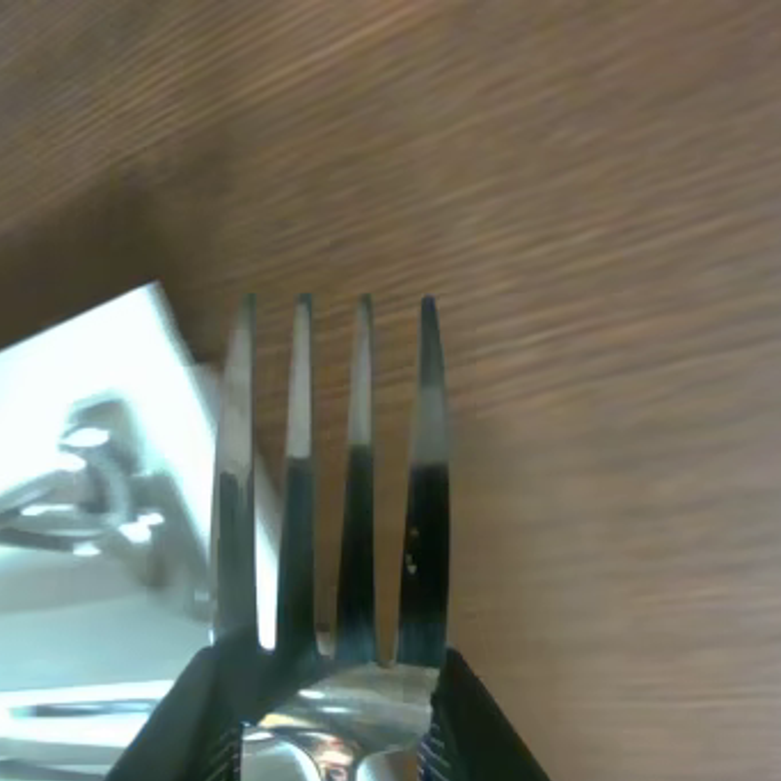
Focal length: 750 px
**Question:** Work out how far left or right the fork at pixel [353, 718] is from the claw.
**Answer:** Looks like 4mm right.

